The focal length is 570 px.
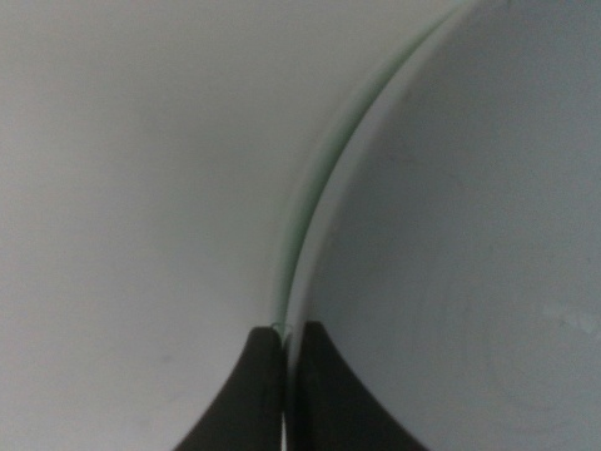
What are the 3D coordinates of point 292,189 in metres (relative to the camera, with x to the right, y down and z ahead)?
(-0.003, -0.011, 0.178)

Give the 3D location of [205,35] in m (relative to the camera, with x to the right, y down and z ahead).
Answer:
(-0.027, -0.054, 0.159)

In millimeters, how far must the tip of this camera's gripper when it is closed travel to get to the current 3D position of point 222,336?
63

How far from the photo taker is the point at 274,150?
0.571 feet

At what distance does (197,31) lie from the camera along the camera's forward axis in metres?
0.158

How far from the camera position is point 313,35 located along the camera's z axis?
172 millimetres

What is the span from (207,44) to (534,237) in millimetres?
102

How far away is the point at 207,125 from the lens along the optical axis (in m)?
0.164

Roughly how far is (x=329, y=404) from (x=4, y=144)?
0.110 m

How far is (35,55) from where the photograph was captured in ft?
0.467

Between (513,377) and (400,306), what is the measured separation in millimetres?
43

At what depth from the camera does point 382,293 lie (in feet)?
0.462

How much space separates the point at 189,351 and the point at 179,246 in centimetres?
3.4

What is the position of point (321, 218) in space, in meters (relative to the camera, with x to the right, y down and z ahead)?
(0.006, -0.002, 0.161)

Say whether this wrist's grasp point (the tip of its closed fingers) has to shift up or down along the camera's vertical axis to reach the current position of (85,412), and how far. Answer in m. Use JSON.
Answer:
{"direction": "down", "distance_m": 0.025}

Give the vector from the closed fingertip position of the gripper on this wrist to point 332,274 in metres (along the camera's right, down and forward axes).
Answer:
(0.011, -0.019, 0.018)

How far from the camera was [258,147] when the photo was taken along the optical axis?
0.172 metres

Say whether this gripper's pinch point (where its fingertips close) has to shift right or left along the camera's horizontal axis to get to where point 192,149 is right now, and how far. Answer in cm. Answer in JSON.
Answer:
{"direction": "left", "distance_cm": 2.8}

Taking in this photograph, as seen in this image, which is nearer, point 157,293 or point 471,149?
point 471,149

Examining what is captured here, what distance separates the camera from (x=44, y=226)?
151mm

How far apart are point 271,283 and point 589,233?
91mm

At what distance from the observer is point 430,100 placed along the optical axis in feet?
0.440

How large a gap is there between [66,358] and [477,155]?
0.409 feet

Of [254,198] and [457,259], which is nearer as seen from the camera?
[457,259]
